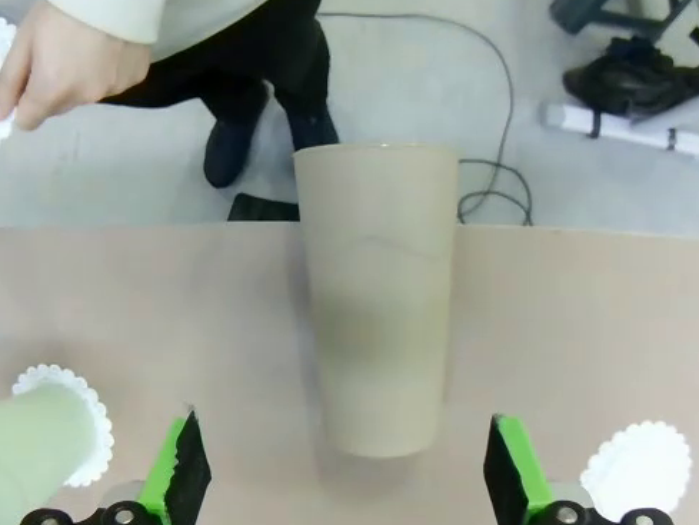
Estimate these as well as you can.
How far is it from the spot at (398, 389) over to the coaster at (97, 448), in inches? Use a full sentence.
A straight line from the spot at (398, 389) to the coaster at (97, 448) would be 9.4 in long.
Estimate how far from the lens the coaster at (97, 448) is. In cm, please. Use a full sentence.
From where the picture was taken, the coaster at (97, 448) is about 33.2 cm away.
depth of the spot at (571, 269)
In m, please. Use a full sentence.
The spot at (571, 269) appears at a camera distance of 0.311 m.
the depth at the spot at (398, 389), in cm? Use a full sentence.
The distance from the camera to the spot at (398, 389) is 24.7 cm.
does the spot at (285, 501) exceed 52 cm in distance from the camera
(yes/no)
No
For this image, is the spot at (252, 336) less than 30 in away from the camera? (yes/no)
Yes
